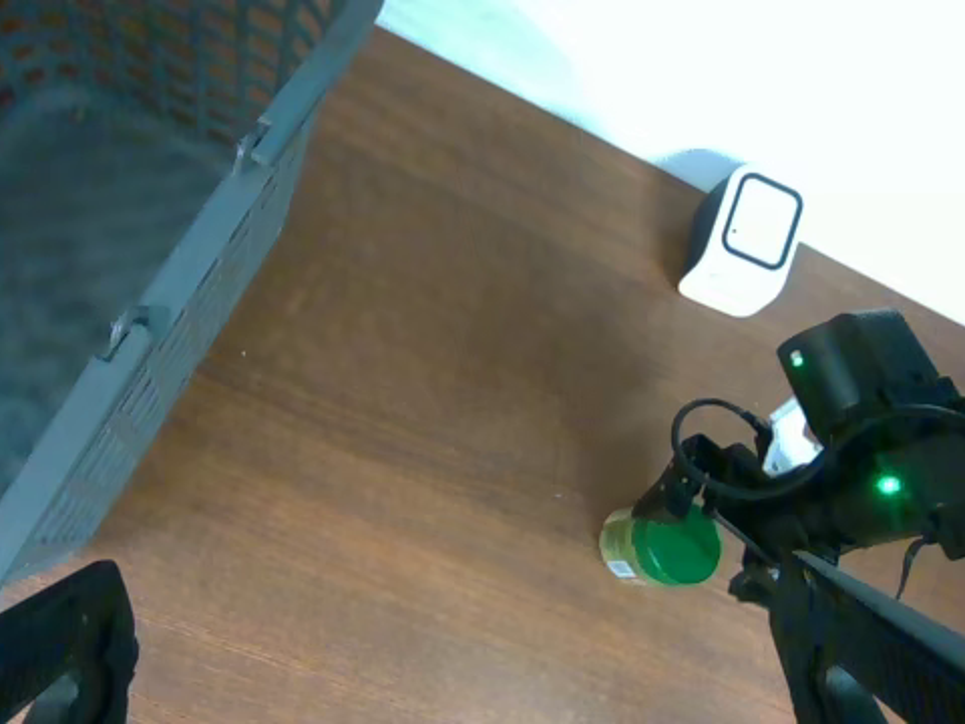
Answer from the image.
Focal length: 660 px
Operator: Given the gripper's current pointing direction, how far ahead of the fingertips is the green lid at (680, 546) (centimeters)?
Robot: 29.6 cm.
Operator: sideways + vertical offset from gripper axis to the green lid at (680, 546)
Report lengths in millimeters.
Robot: 162 mm to the right and 254 mm down.
